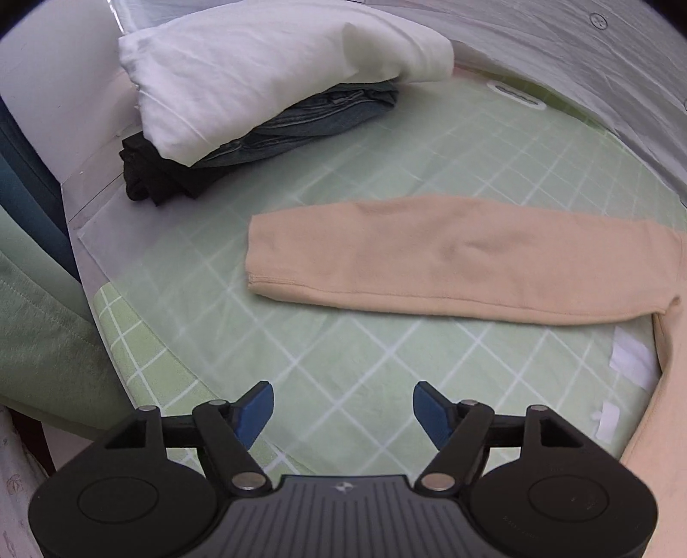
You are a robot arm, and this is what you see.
From the point at (332, 525) to the black garment at (159, 180) it is 32.2 cm.
Between the black garment at (159, 180) and the point at (154, 97), the one lying at greater depth is the black garment at (159, 180).
Seen from the camera, the point at (342, 259) lies at a depth of 23.5 cm.
